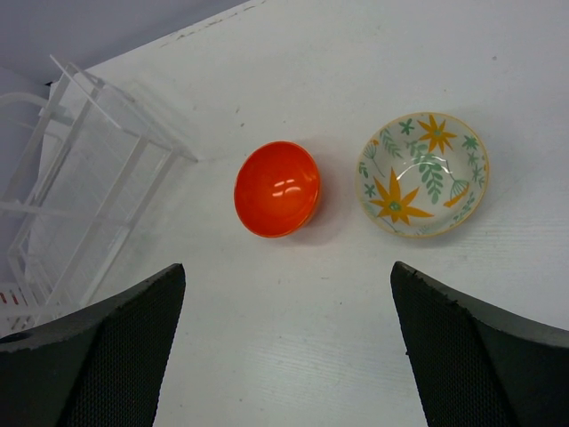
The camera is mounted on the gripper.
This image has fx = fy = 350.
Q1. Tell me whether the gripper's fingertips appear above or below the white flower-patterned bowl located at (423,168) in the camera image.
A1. below

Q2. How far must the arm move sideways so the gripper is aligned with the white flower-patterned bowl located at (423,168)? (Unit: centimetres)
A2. 14.0 centimetres right

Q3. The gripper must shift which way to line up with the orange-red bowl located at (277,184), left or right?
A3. left

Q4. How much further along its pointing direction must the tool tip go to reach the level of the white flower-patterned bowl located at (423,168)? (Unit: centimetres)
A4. 19.5 centimetres

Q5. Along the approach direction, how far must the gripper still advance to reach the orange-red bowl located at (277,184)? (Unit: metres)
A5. 0.225 metres

